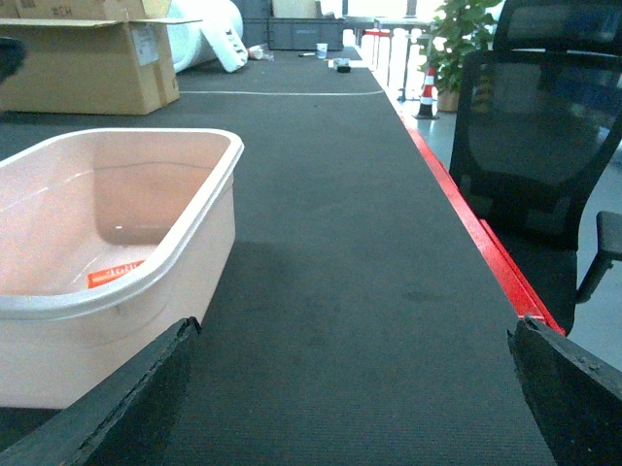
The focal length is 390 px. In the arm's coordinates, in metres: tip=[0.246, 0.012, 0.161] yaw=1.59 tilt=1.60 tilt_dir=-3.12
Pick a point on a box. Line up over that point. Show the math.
Box: at (117, 340)
Going straight down, the gripper lands: below the picture
Offset right in the picture ≈ -0.140 m
Offset up in the picture ≈ 0.111 m
Picture right, in the arm's axes = (cos(yaw), sin(yaw)) = (cos(1.59), sin(1.59)) = (-0.019, 1.000)
Picture up, in the arm's axes = (-sin(yaw), cos(yaw)) = (-1.000, -0.019)
Move = offset right · picture right + offset up · picture up = -0.140 · (-0.019, 1.000) + 0.111 · (-1.000, -0.019) = (-0.108, -0.142) m
New position = tip + move = (0.246, 0.012) + (-0.108, -0.142) = (0.138, -0.130) m
Distance to move = √((-0.108)² + (-0.142)²) = 0.178 m
Lined up before the move (within 0.02 m)? 0.178 ≥ 0.02, so no
